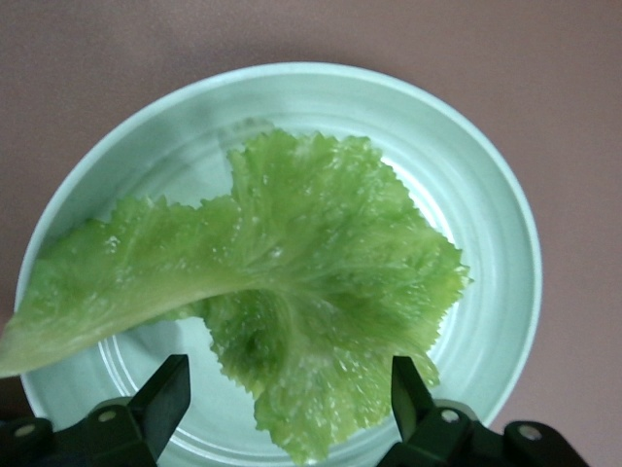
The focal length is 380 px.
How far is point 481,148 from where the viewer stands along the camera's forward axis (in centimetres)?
13.4

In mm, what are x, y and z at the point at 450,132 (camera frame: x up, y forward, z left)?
(37, 133, -48)

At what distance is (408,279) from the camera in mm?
156

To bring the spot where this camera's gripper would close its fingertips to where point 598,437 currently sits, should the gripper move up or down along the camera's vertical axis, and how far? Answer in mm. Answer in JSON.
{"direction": "down", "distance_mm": 62}

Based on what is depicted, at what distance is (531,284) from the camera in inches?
6.20

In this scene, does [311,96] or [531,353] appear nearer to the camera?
[311,96]

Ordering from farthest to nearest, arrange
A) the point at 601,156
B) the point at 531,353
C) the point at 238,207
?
the point at 531,353 > the point at 601,156 > the point at 238,207

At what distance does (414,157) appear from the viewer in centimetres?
14.6

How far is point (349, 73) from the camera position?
0.117 metres

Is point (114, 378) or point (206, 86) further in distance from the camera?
point (114, 378)

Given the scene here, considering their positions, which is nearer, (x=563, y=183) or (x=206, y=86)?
(x=206, y=86)

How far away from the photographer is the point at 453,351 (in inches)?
7.09

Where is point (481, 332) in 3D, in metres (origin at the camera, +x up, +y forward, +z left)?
(-0.044, 0.176, -0.078)

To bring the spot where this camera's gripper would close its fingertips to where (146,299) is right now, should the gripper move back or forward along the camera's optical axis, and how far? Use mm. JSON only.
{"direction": "back", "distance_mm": 38}

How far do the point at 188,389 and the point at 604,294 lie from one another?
0.714 feet

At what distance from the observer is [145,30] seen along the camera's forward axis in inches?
5.09

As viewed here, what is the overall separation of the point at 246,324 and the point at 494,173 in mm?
112

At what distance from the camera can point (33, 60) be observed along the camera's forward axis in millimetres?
126

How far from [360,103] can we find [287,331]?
0.289 ft

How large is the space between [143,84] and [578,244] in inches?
8.38

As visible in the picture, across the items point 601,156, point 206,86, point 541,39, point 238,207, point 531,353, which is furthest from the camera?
point 531,353

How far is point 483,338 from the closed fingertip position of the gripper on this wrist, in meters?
0.092

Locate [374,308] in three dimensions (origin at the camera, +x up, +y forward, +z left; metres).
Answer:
(-0.029, 0.155, -0.025)

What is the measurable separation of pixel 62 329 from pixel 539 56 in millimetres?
210

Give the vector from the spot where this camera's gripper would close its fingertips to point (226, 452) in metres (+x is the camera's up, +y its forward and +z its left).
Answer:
(-0.035, 0.005, 0.029)

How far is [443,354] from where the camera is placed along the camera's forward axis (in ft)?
0.593

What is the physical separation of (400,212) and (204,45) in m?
0.096
